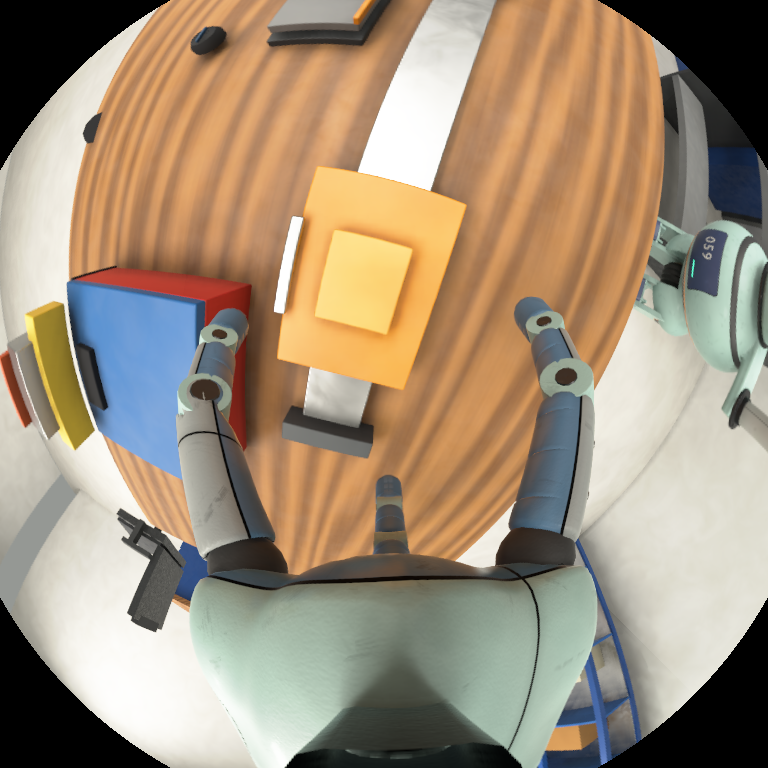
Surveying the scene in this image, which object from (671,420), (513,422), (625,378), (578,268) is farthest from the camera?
(671,420)

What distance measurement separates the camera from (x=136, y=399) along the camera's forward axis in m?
0.188

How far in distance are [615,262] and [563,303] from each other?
0.100 m

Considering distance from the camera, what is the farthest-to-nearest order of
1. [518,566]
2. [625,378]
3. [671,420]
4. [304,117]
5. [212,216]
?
1. [671,420]
2. [625,378]
3. [212,216]
4. [304,117]
5. [518,566]

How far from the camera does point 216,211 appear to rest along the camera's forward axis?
0.189 meters

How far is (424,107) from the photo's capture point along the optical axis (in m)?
0.138

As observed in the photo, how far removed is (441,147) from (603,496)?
2855 mm

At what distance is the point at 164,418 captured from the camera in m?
0.196

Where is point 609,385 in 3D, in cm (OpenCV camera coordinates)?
(133.4, 0.9, 116.8)

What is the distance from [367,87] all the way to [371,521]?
1.892 feet

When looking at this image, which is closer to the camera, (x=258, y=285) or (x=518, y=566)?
(x=518, y=566)

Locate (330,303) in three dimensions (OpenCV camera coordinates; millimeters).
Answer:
(-40, -61, 191)

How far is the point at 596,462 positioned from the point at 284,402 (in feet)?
7.081

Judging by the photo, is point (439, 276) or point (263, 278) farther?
point (263, 278)

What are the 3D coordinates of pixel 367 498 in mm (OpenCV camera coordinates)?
(-25, 173, 374)

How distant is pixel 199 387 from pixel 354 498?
35.5cm

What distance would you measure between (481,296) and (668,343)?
1.982 metres

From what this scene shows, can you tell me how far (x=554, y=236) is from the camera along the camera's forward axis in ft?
0.659

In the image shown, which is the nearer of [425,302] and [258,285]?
[425,302]

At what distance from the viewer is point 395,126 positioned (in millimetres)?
149

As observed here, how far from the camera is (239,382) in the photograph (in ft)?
0.861

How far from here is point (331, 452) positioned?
32.9 cm

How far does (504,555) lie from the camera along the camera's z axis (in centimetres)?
4.4
